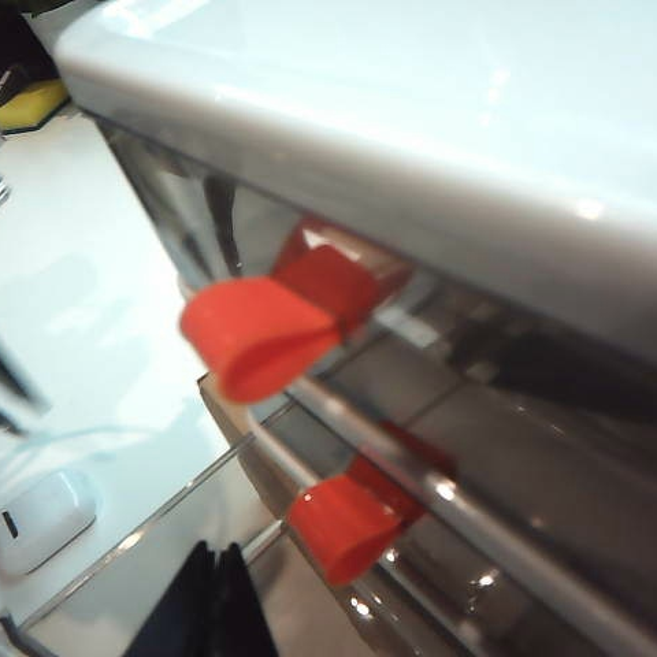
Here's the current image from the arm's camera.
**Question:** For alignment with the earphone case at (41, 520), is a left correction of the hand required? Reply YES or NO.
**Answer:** YES

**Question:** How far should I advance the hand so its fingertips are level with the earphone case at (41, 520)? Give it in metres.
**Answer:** 0.185 m

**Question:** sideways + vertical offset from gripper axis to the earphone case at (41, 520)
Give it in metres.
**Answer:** left: 0.131 m, down: 0.203 m

